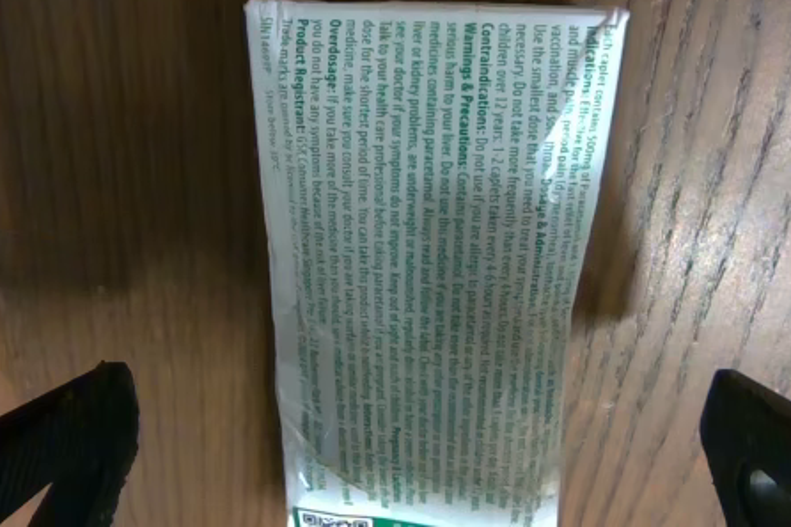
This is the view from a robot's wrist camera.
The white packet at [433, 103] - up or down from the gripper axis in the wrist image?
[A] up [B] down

A

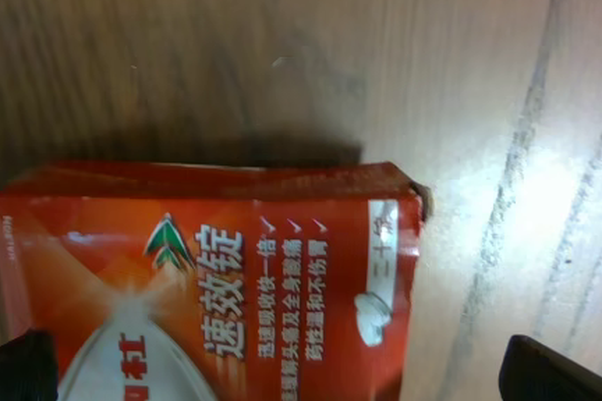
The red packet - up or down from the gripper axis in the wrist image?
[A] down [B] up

B

